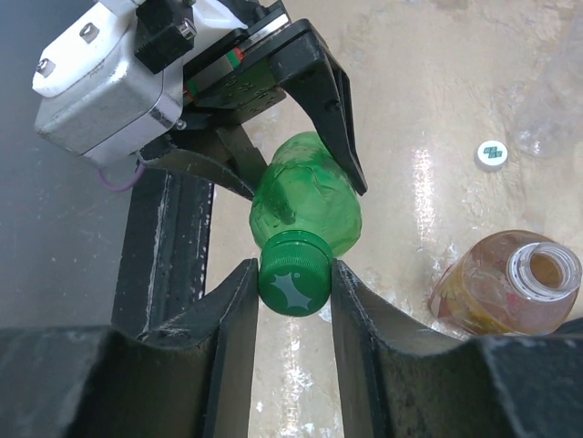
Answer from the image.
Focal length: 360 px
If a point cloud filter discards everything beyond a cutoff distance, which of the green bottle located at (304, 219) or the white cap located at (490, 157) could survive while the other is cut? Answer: the green bottle
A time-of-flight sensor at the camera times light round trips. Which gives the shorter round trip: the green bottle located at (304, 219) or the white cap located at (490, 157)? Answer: the green bottle
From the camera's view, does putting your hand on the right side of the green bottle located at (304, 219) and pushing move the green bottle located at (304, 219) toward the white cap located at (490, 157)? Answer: no
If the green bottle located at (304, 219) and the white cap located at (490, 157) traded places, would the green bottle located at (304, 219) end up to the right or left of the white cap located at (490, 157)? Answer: right
